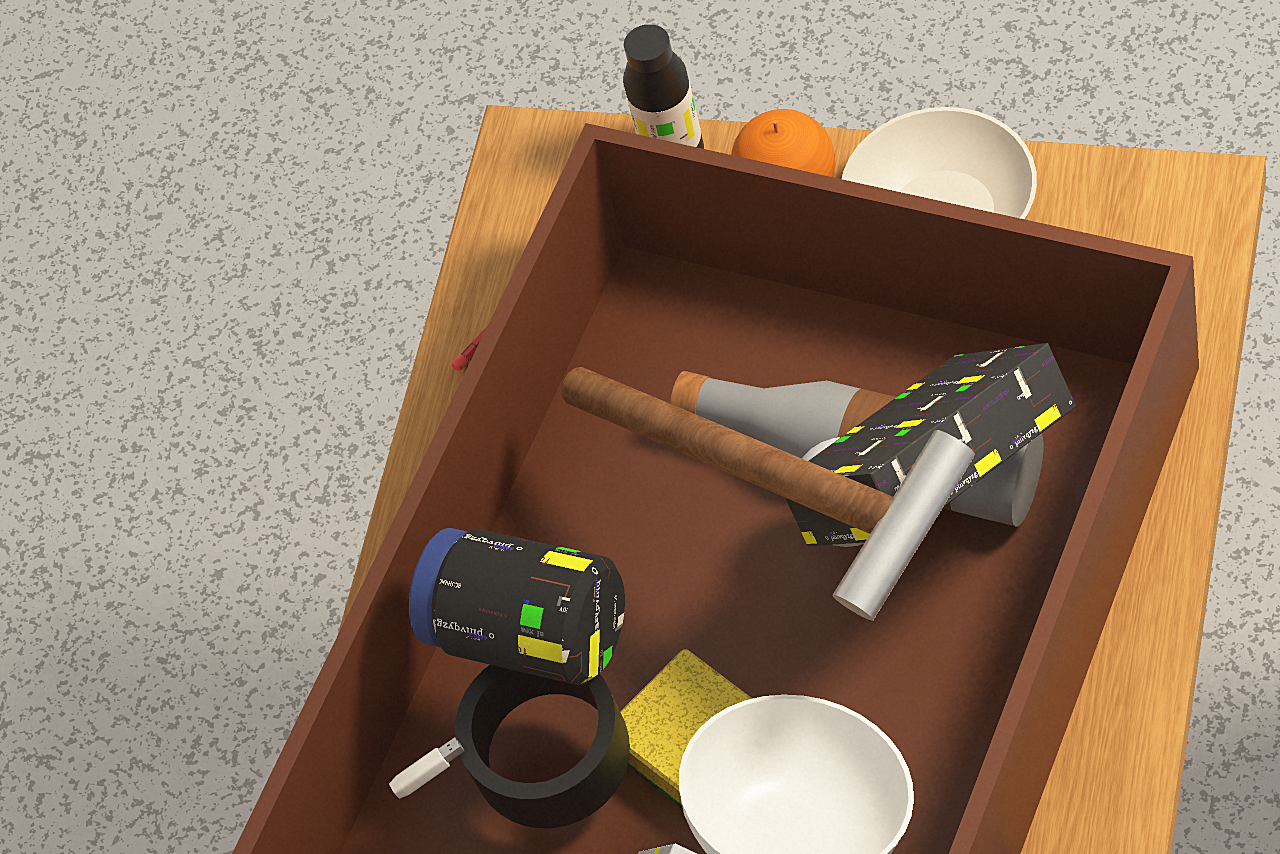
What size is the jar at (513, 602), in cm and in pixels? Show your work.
Physical size ≈ 12.5 cm
Opposite edges: (412, 579), (621, 627)
Apparent size = √((621 − 412)² + (627 − 579)²) = 214 px
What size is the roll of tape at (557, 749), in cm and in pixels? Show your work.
Physical size ≈ 10.0 cm
Opposite edges: (459, 742), (628, 755)
Apparent size = √((628 − 459)² + (755 − 742)²) = 169 px
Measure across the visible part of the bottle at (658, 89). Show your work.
Physical size ≈ 4.2 cm
Opposite edges: (627, 98), (689, 82)
Apparent size = √((689 − 627)² + (98 − 82)²) = 64 px
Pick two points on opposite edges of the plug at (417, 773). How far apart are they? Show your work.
Physical size ≈ 4.8 cm
Opposite edges: (393, 791), (460, 744)
Apparent size = √((460 − 393)² + (791 − 744)²) = 82 px
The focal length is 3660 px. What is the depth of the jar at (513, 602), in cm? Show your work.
Distance from the camera = focal length × physical size ÷ apparent size = 3660 × 12.5 ÷ 214 = 213.8 cm
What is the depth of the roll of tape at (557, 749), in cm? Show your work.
Distance from the camera = focal length × physical size ÷ apparent size = 3660 × 10.0 ÷ 169 = 216.6 cm
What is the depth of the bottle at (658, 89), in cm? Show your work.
Distance from the camera = focal length × physical size ÷ apparent size = 3660 × 4.2 ÷ 64 = 240.2 cm
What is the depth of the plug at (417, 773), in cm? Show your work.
Distance from the camera = focal length × physical size ÷ apparent size = 3660 × 4.8 ÷ 82 = 214.2 cm
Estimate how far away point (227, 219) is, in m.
3.368
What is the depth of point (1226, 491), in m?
3.041
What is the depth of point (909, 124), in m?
2.404
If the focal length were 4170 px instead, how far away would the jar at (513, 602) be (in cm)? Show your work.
Distance from the camera = focal length × physical size ÷ apparent size = 4170 × 12.5 ÷ 214 = 243.6 cm
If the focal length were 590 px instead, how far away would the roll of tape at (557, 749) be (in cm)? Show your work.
Distance from the camera = focal length × physical size ÷ apparent size = 590 × 10.0 ÷ 169 = 34.9 cm
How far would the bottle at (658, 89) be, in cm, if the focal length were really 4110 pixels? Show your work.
Distance from the camera = focal length × physical size ÷ apparent size = 4110 × 4.2 ÷ 64 = 269.7 cm
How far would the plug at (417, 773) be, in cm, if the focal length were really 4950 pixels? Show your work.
Distance from the camera = focal length × physical size ÷ apparent size = 4950 × 4.8 ÷ 82 = 289.8 cm
